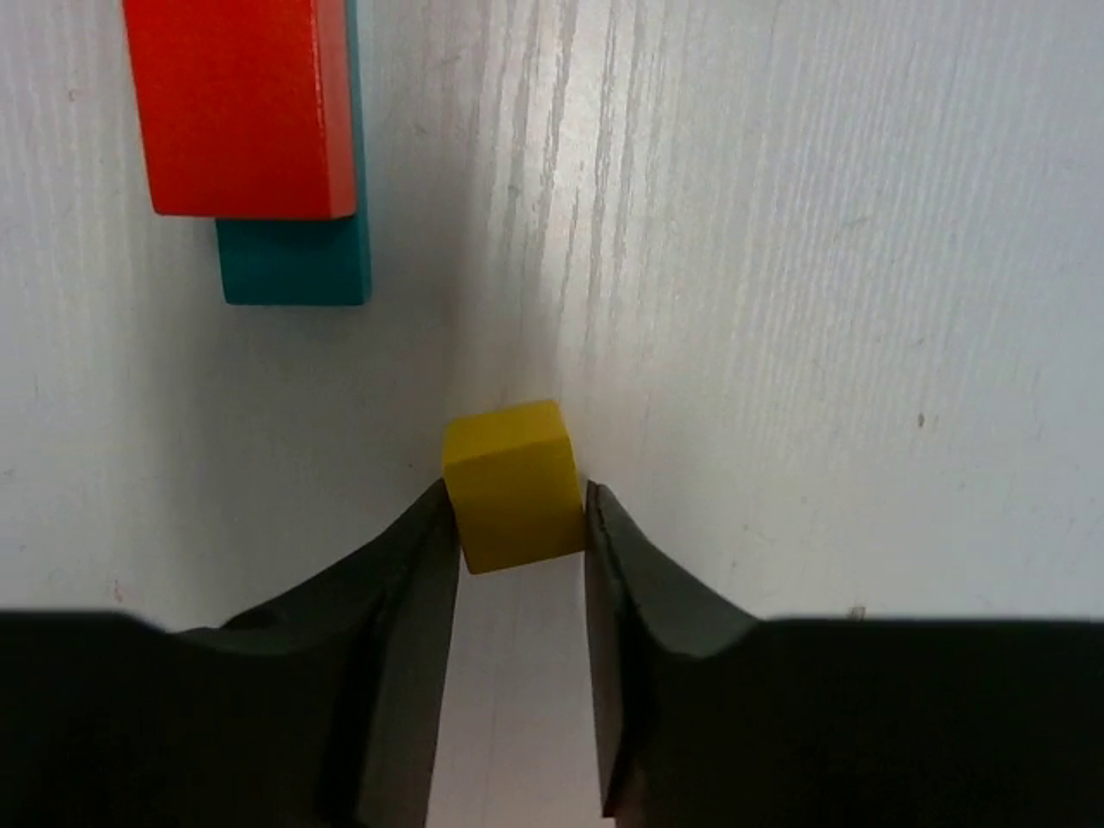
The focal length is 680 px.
If the gripper ignored the item closer to the image's bottom edge, which of the teal bar seen at (295, 268) or the red bar seen at (244, 104) would it pick?
(A) the teal bar
(B) the red bar
B
Does nudging the red bar seen at (244, 104) on its left side, as the camera sees it, move it farther or closer, relative to the yellow cube seen at (513, 483)?
(A) closer
(B) farther
A
To move the yellow cube seen at (513, 483) onto the spot of the teal bar seen at (295, 268) by the shortest path, which way does it go in the image, left or right?
(A) left
(B) right
A
Using screen coordinates where y increases downward, is the dy needed to move a cursor from the teal bar seen at (295, 268) to the red bar seen at (244, 104) positive or negative?
(A) positive
(B) negative
B
